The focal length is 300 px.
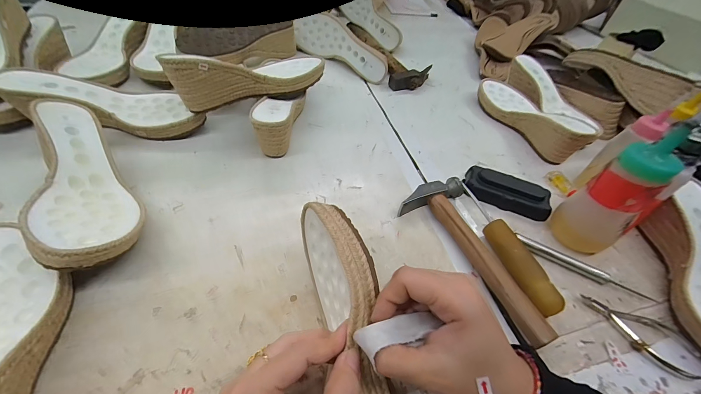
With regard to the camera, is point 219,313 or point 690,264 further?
point 690,264

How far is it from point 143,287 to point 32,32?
1.534ft

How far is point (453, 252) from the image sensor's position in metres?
0.331

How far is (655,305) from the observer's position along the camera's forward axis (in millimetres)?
311

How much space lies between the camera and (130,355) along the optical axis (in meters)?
0.230

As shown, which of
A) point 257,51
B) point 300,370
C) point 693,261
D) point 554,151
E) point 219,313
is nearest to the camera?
point 300,370

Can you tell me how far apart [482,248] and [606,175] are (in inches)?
5.68

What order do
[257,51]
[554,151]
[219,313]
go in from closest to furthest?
[219,313] → [554,151] → [257,51]

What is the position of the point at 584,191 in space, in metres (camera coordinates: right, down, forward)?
(0.257, -0.007, 0.324)

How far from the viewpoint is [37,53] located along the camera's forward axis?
433 mm

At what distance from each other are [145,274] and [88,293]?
0.044m

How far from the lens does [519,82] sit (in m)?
0.567

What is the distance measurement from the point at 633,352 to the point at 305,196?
0.363 metres

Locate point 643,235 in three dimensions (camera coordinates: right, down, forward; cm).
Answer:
(37.3, 4.9, 37.6)

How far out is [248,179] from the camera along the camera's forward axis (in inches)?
14.73

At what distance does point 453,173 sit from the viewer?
418mm

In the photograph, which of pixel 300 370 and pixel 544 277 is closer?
pixel 300 370

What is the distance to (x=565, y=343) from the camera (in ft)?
0.914

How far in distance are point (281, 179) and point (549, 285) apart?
0.317 m

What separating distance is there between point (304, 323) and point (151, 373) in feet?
0.387

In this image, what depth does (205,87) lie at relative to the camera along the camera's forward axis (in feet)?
1.185

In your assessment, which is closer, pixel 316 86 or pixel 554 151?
pixel 554 151

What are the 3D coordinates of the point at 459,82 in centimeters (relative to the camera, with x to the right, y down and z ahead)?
(22.9, -24.0, 61.8)
